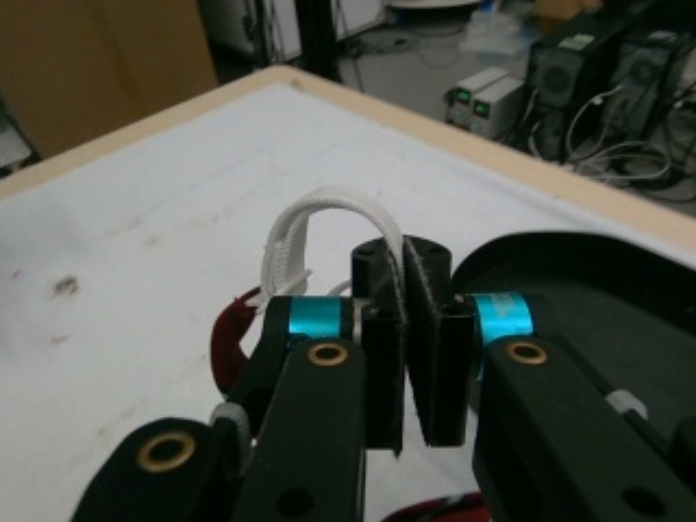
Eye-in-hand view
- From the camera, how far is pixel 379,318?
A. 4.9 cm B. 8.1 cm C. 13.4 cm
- B.
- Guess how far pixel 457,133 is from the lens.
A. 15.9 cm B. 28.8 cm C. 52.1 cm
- C.
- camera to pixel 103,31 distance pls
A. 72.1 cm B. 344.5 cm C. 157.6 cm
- C.
